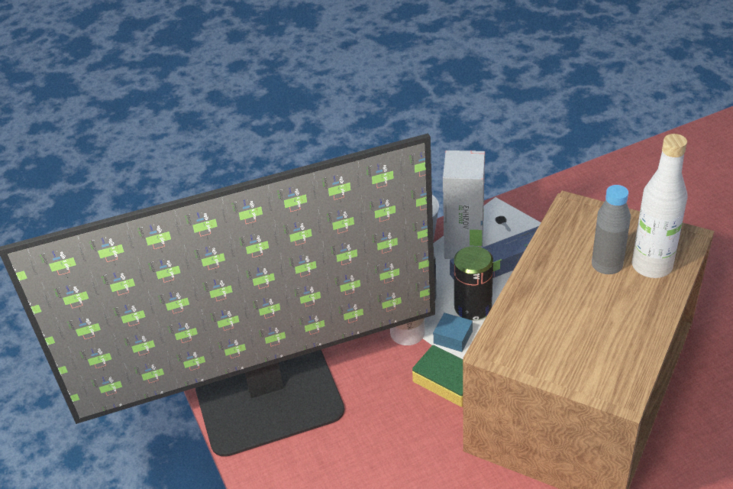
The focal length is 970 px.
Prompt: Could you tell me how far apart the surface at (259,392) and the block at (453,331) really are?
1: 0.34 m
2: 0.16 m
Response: 1: 0.34 m

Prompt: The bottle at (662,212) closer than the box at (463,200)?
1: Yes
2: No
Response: 1: Yes

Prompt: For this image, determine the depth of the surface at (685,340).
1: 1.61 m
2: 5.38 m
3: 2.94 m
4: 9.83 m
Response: 1: 1.61 m

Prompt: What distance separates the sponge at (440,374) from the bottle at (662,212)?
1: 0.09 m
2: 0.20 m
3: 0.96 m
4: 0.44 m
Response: 4: 0.44 m

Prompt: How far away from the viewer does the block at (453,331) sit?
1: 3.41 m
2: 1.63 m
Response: 2: 1.63 m

